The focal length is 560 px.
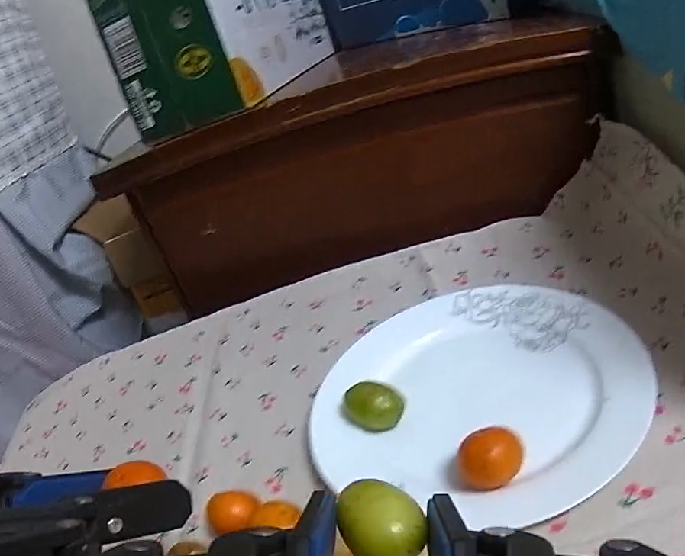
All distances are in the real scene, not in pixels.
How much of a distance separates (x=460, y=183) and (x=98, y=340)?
533 mm

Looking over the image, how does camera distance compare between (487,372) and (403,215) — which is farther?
(403,215)

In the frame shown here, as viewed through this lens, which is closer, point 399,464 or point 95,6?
point 399,464

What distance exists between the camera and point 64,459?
0.418 meters

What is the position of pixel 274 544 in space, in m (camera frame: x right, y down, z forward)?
(-0.013, 0.049, 0.098)

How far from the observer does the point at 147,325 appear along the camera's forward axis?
771 mm

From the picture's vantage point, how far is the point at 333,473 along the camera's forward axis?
0.970ft

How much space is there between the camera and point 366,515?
130 mm

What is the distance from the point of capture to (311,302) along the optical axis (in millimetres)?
488

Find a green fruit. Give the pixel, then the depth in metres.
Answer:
(382, 522), 0.129 metres

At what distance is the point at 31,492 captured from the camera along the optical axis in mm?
182

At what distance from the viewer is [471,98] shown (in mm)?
457

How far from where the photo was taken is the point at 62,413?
477 millimetres

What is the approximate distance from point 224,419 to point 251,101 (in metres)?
0.270

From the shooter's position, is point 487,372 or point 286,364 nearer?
point 487,372

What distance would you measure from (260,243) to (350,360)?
0.695ft

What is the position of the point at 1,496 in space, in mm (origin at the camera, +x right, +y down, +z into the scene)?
(-139, 81, 186)

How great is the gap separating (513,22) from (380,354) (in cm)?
37.7
